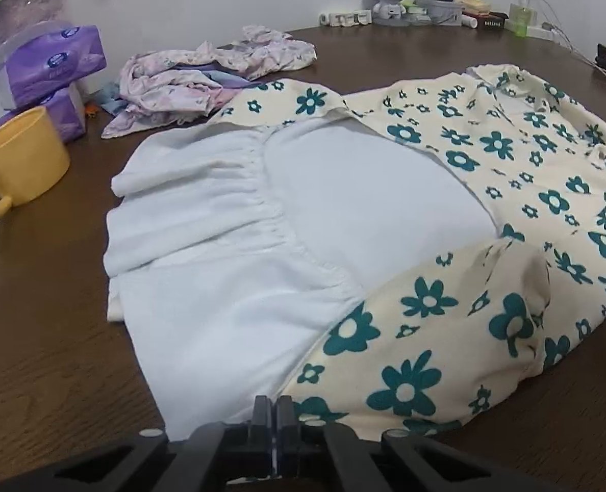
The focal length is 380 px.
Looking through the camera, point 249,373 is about 18 centimeters away.
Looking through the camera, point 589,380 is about 17 centimeters away.
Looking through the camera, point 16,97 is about 33 centimeters away.
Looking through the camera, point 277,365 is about 18 centimeters away.
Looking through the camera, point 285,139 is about 33 centimeters away.
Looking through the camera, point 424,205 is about 27 centimeters away.
